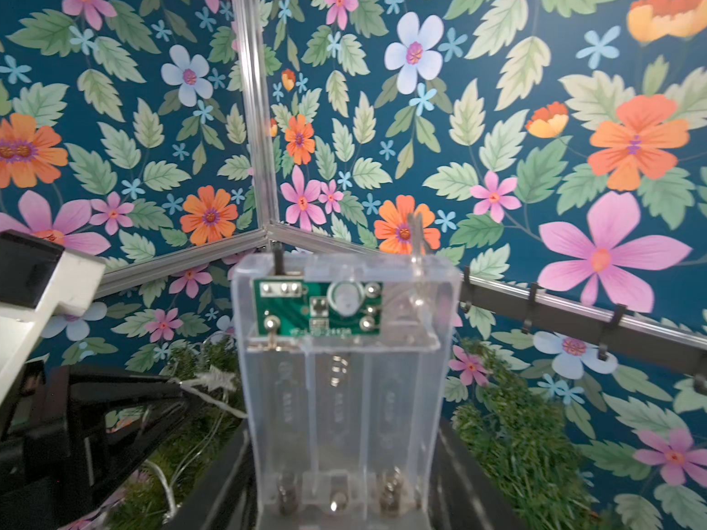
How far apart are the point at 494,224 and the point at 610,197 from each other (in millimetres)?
117

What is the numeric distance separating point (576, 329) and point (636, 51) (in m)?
0.265

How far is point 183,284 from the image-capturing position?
0.604m

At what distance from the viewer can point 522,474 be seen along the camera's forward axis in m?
0.261

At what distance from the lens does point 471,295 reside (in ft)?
1.435

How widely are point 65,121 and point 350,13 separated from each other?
436mm

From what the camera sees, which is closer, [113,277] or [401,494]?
[401,494]

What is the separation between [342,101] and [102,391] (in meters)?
0.479

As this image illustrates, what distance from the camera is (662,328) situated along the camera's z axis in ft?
1.127

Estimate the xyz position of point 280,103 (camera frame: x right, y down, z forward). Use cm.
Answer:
(-14.4, -29.8, 59.0)

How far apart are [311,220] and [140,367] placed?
42.9cm

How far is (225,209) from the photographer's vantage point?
638mm

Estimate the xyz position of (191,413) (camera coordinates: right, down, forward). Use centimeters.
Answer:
(-11.6, 9.9, 21.3)

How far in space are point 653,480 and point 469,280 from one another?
1.032 feet

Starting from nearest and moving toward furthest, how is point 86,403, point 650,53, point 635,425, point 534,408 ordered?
point 86,403 → point 534,408 → point 650,53 → point 635,425

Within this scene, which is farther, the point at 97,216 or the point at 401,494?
the point at 97,216

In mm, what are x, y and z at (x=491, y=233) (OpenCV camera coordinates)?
(186, -41, 428)

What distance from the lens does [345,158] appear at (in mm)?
534

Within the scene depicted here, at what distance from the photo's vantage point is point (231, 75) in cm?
58.2

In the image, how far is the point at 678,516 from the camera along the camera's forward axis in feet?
1.326

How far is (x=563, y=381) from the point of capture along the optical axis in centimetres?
43.8

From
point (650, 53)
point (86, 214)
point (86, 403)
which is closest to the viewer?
point (86, 403)

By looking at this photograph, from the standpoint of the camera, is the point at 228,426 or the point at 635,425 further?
the point at 635,425
